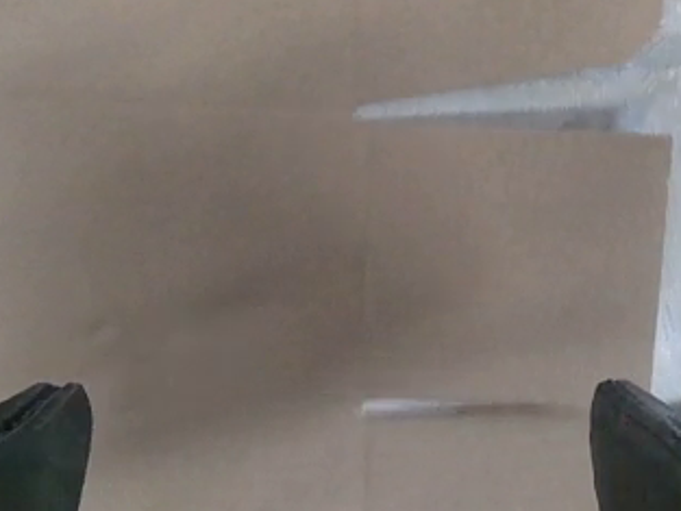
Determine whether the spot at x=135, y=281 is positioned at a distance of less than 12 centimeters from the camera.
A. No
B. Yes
A
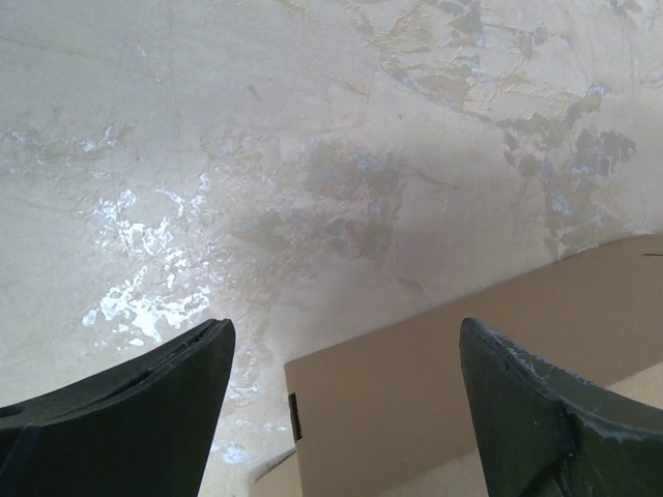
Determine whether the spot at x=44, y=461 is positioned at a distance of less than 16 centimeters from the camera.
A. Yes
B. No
A
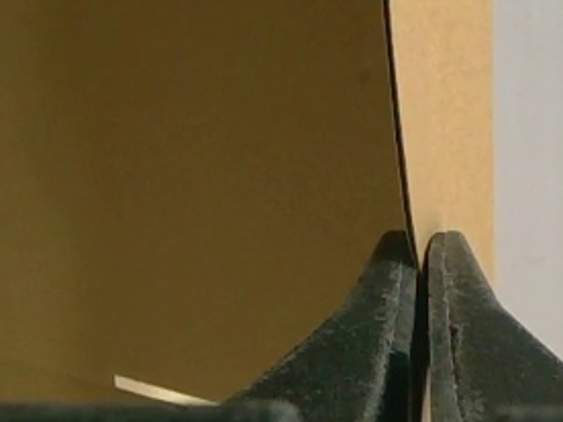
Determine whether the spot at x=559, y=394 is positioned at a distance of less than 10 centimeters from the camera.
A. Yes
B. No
A
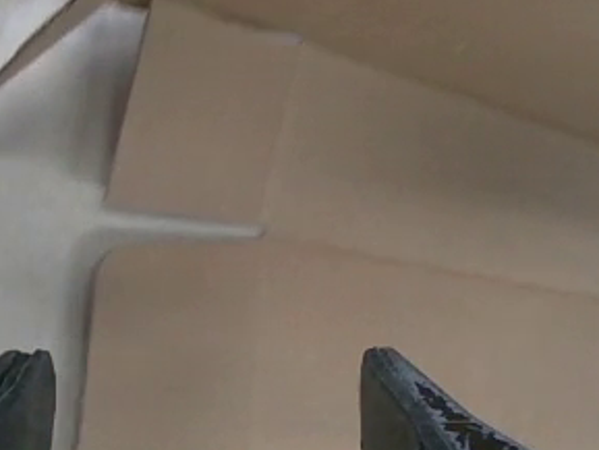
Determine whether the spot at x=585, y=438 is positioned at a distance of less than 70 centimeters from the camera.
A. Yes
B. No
A
